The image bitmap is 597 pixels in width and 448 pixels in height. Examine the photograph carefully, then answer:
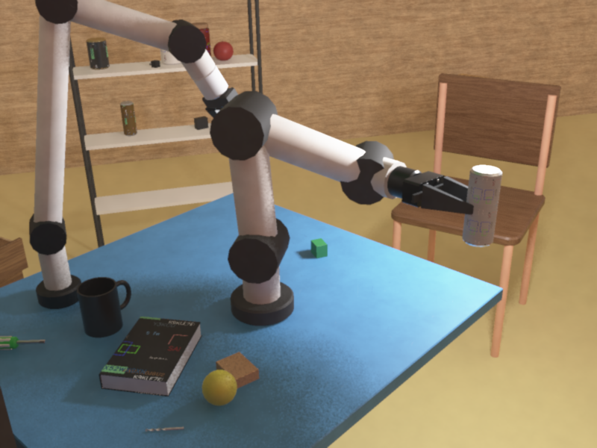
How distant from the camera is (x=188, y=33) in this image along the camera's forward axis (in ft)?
4.033

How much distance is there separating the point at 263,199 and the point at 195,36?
323 millimetres

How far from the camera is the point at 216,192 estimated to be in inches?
115.02

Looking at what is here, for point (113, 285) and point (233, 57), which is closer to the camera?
point (113, 285)

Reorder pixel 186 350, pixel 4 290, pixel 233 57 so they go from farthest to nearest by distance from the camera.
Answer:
pixel 233 57
pixel 4 290
pixel 186 350

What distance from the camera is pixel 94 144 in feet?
8.748

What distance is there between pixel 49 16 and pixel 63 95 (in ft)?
0.465

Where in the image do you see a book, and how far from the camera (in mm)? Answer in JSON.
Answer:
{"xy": [151, 356], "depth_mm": 1175}

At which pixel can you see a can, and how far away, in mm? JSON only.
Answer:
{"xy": [482, 204], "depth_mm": 1142}

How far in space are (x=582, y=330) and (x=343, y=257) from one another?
4.350 feet

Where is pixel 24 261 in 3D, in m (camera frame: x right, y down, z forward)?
(-0.890, 0.122, 2.190)

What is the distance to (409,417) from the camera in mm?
2056

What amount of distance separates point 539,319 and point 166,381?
1.796 m

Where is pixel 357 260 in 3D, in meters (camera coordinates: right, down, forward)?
(0.133, 0.082, 1.536)

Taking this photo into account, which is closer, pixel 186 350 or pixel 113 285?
pixel 186 350

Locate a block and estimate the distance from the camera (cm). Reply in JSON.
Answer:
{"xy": [319, 248], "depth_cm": 153.6}

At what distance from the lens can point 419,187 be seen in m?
1.208

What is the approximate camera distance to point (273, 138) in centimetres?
118.7

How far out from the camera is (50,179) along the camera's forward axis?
50.38 inches

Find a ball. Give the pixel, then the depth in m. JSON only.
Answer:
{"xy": [219, 387], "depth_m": 1.073}

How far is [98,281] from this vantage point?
51.51 inches
